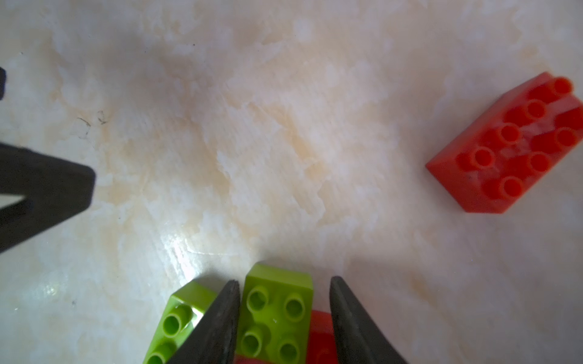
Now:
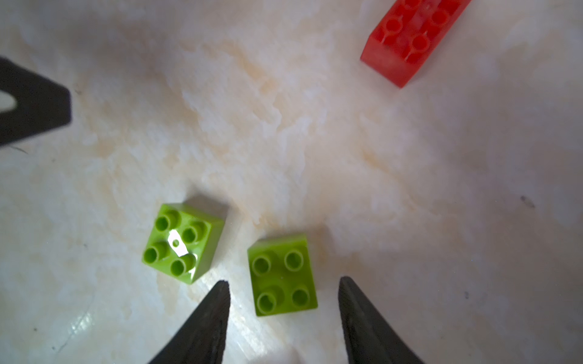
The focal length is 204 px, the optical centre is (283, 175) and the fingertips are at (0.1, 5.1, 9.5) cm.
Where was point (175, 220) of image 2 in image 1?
[186, 319]
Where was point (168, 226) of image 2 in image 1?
[179, 329]
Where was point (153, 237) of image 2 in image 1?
[158, 338]
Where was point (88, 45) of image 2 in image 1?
[124, 71]
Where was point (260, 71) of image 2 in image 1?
[309, 150]
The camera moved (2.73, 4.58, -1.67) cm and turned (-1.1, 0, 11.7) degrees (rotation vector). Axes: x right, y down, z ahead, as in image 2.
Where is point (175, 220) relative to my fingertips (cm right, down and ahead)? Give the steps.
Match in image 1: (186, 319)
Lens distortion: small
Without the rotation = (186, 319) rotated by (1.1, 0, -11.7) degrees = (218, 330)
Parallax in y = 330 - 220 = 110 px
Pixels from centre = 330 - 175 = 155 px
Depth = (focal length * move down - pixels from centre * move ahead) / parallax = (204 * 4.58 - 155 * (-1.67)) / 110 = (934.32 - (-258.85)) / 110 = 1193.17 / 110 = 10.8 cm
Right of the camera: about -5.7 cm
Down from the camera: about 2.2 cm
From the fingertips = (right, down, depth) - fingertips = (-5.7, 2.2, 10.8) - (0.1, 5.1, 9.5) = (-5.8, -2.9, 1.3) cm
Between the fingers? no
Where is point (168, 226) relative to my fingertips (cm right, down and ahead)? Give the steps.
Match in image 1: (179, 329)
Lens distortion: small
Without the rotation = (179, 329) rotated by (1.1, 0, -11.7) degrees = (213, 340)
Parallax in y = 340 - 226 = 114 px
Pixels from centre = 340 - 175 = 165 px
Depth = (focal length * move down - pixels from centre * move ahead) / parallax = (204 * 4.58 - 165 * (-1.67)) / 114 = (934.32 - (-275.55)) / 114 = 1209.87 / 114 = 10.6 cm
Right of the camera: about -6.0 cm
Down from the camera: about 2.5 cm
From the fingertips = (right, down, depth) - fingertips = (-6.0, 2.5, 10.6) - (0.1, 5.1, 9.5) = (-6.1, -2.6, 1.1) cm
Between the fingers? no
